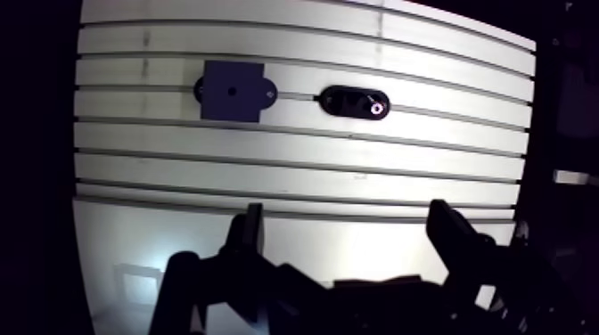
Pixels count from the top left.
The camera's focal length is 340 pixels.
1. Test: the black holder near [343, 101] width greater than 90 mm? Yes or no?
no
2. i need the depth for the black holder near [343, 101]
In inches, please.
Depth: 18.9 in.
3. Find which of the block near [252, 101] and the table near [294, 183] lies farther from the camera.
The table is farther.
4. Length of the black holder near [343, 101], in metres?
It comes to about 0.115 m.
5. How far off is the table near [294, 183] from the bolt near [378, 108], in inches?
Around 6.5 in, point to point.
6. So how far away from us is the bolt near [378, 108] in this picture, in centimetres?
The depth is 44.9 cm.
